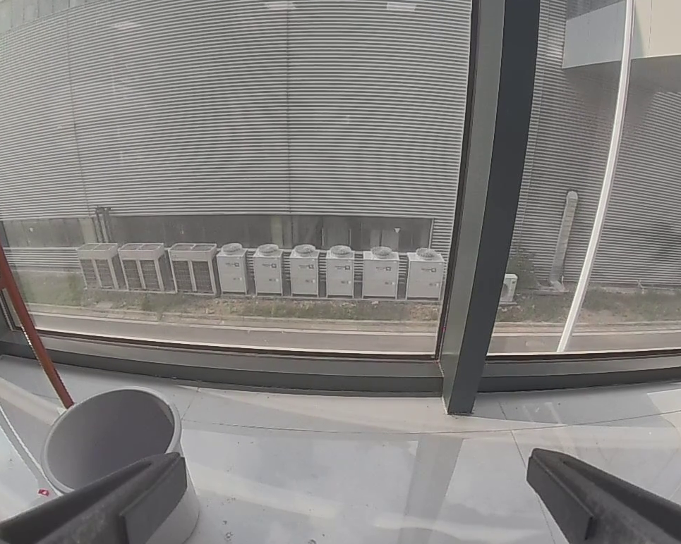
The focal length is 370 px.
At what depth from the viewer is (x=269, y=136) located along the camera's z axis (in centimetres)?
75.9

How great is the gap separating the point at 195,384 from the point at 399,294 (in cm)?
58.7

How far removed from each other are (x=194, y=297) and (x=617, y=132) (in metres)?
1.117

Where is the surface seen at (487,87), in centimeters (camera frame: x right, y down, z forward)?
(26.1, -33.4, 59.0)

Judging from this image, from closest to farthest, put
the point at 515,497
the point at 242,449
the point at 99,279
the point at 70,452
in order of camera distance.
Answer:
the point at 70,452 → the point at 515,497 → the point at 242,449 → the point at 99,279

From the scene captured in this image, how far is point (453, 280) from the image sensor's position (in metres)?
0.835

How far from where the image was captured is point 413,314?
2.992 feet

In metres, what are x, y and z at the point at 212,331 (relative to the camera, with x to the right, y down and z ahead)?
(-0.350, 0.161, 0.965)

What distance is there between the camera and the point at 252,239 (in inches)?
33.72

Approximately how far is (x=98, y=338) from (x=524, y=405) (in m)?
1.221

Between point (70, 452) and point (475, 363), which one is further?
point (475, 363)

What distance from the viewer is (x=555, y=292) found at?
0.859 meters

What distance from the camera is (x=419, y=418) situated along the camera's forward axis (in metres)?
0.825

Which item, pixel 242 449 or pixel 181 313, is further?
pixel 181 313

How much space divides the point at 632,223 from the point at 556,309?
30.5 centimetres

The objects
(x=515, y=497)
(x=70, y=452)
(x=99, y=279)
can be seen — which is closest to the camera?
(x=70, y=452)

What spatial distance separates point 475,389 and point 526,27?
2.430 feet

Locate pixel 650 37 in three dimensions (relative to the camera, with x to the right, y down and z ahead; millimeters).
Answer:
(698, -542, 581)

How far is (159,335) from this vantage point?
3.225 feet

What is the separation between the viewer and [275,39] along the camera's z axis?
0.673 meters

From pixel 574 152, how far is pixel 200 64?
845 millimetres

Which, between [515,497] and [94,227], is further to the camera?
[94,227]

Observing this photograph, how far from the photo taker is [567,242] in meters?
0.805
